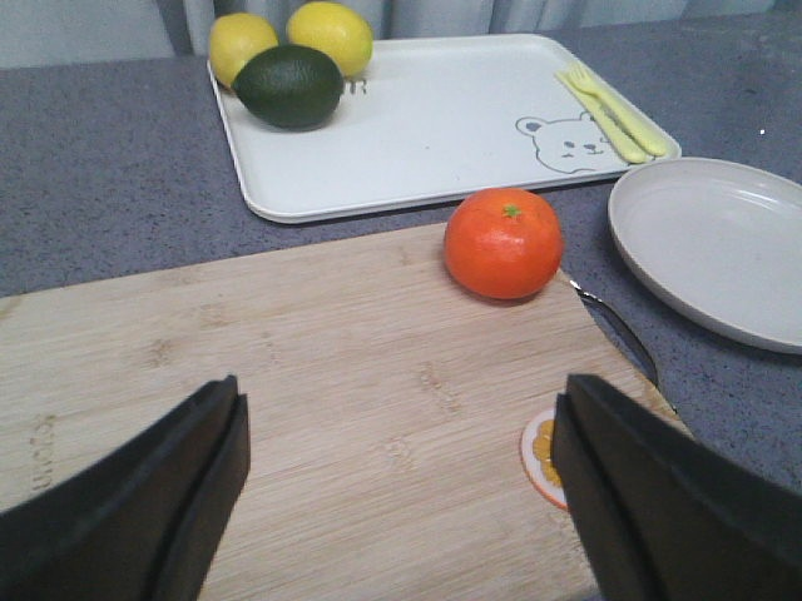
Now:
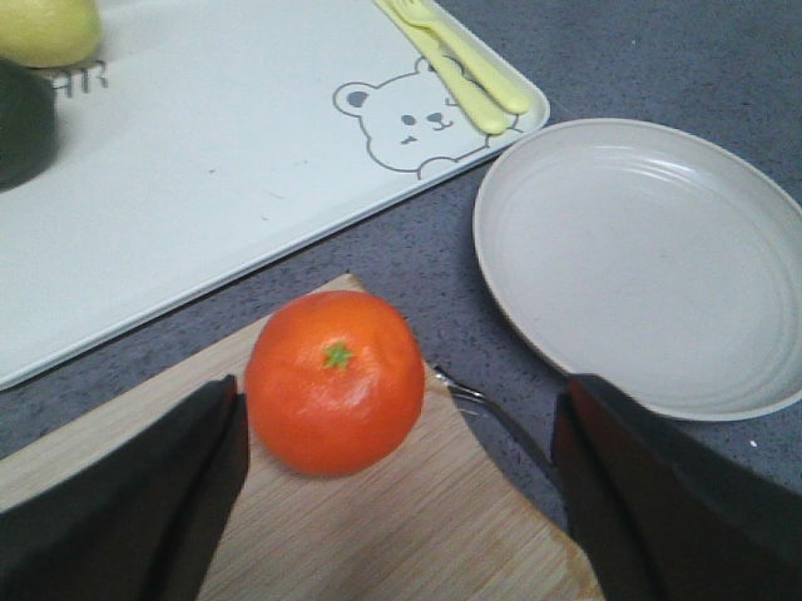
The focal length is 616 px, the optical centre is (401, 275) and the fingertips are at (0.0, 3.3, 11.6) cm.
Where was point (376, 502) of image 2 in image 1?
[516, 325]
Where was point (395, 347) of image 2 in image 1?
[547, 219]
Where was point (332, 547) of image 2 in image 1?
[483, 337]
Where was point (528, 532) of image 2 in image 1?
[618, 368]
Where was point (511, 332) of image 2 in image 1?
[627, 273]
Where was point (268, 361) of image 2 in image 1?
[468, 208]
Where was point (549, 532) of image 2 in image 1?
[633, 372]
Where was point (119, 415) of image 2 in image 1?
[361, 244]
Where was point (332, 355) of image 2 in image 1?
[508, 210]
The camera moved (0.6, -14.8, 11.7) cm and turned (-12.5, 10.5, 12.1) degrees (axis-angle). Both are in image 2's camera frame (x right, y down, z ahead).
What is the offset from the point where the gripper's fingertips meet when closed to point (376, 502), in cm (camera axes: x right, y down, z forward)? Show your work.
In image 1: (516, 325)
Lens distortion: small
With the camera's turn undone = (516, 325) rotated by (12.5, -10.5, -12.1) degrees = (396, 178)
Parallax in y = 178 - 502 = -324 px
Pixels from centre = 178 - 275 = -97 px
Depth = (focal length · move down - pixels from centre · move ahead) / parallax = (616 · (-14.8) - (-97) · 11.7) / (-324) = (-9116.8 - (-1134.9)) / (-324) = -7981.9 / (-324) = 24.6 cm
Right of the camera = (x - centre x) · depth / focal length = (376 - 401) · 24.6 / 616 = -1.0 cm
Down from the camera = (y - centre y) · depth / focal length = (502 - 275) · 24.6 / 616 = 9.1 cm
Offset = (right, down, depth) - fingertips = (-1.0, 9.1, 24.6) - (0.0, 3.3, 11.6) = (-1.0, 5.8, 13.0) cm
Between the fingers? no
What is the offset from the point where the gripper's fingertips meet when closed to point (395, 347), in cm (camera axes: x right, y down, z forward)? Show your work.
In image 1: (547, 219)
Lens distortion: small
With the camera's turn undone = (547, 219) rotated by (12.5, -10.5, -12.1) degrees = (406, 64)
Parallax in y = 64 - 347 = -283 px
Pixels from centre = 64 - 275 = -211 px
Depth = (focal length · move down - pixels from centre · move ahead) / parallax = (616 · (-14.8) - (-211) · 11.7) / (-283) = (-9116.8 - (-2468.7)) / (-283) = -6648.1 / (-283) = 23.5 cm
Right of the camera = (x - centre x) · depth / focal length = (395 - 401) · 23.5 / 616 = -0.2 cm
Down from the camera = (y - centre y) · depth / focal length = (347 - 275) · 23.5 / 616 = 2.7 cm
Offset = (right, down, depth) - fingertips = (-0.2, 2.7, 23.5) - (0.0, 3.3, 11.6) = (-0.2, -0.6, 11.9) cm
Between the fingers? no
